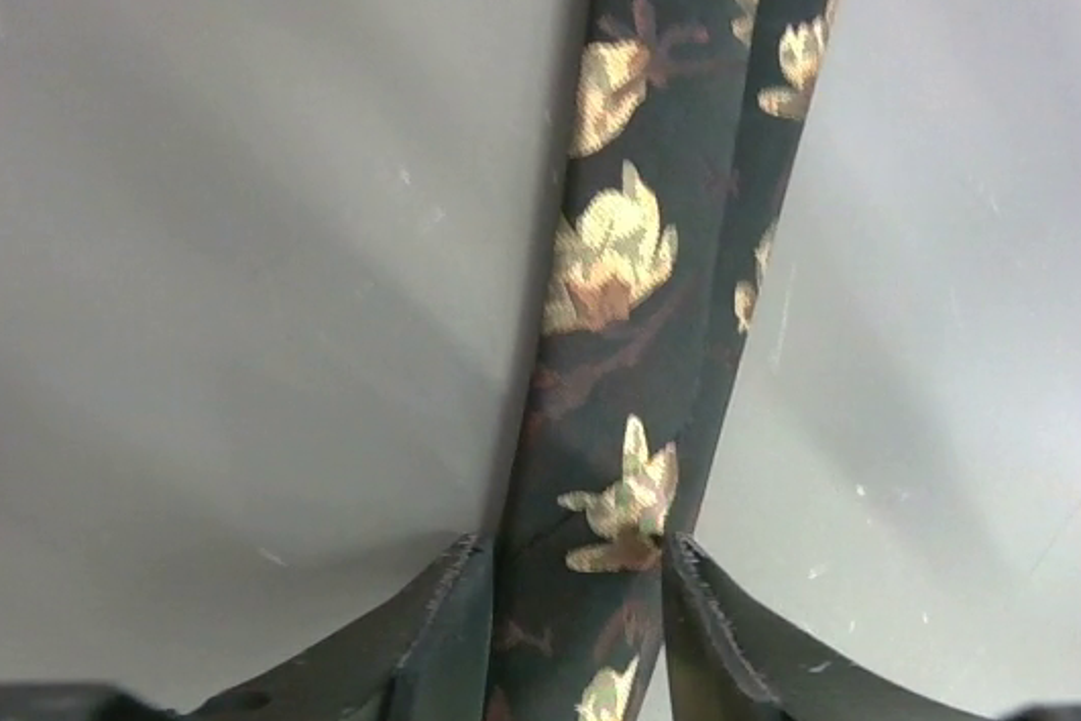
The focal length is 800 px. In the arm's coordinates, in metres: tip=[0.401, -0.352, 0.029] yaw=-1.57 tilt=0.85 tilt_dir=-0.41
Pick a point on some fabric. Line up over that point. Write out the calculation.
Fabric: at (701, 62)
Where the gripper would land: (566, 550)
Gap right in the image ~ 0.024 m
Gap up in the image ~ 0.090 m
Image right, in the arm's axes = (cos(yaw), sin(yaw)) = (cos(-1.57), sin(-1.57)) = (0.001, -1.000)
Image up, in the arm's axes = (-sin(yaw), cos(yaw)) = (1.000, 0.001)
Move = gap right * image right + gap up * image up = 0.024 * (0.001, -1.000) + 0.090 * (1.000, 0.001) = (0.090, -0.024) m
Goal = tip + move = (0.401, -0.352) + (0.090, -0.024) = (0.491, -0.376) m
Length of the move = sqrt(0.090**2 + (-0.024)**2) = 0.093 m
Lined up to begin with (within 0.02 m)? 0.093 >= 0.02, so no
